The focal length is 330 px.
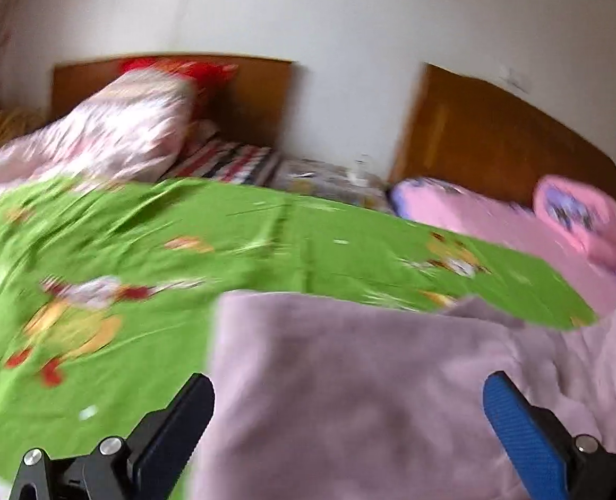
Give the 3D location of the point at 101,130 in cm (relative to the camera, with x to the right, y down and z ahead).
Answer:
(-82.2, -48.8, 104.9)

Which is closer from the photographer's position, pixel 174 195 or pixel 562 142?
pixel 174 195

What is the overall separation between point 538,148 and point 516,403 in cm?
192.9

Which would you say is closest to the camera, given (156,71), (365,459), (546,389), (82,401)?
(365,459)

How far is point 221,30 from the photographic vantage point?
4.398 ft

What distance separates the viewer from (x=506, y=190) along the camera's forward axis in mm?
1516

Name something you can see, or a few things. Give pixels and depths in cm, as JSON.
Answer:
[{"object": "headboards", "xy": [500, 143], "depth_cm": 144.4}, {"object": "folded pink quilt", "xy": [589, 222], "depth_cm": 108.9}, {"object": "green sheet", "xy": [138, 254], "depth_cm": 34.0}]

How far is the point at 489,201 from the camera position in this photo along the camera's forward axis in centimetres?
141.0

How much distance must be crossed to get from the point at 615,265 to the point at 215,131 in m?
2.09

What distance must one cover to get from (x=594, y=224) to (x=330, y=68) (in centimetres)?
145.4

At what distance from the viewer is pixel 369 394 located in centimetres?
19.3

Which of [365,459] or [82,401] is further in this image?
[82,401]

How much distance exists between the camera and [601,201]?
104.0 cm

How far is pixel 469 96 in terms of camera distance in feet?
4.56

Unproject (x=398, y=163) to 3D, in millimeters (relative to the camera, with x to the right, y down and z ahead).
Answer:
(449, -449, 1593)

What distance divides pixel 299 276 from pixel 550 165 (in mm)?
1842

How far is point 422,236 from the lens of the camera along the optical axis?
54.7 cm

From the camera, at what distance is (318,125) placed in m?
1.59
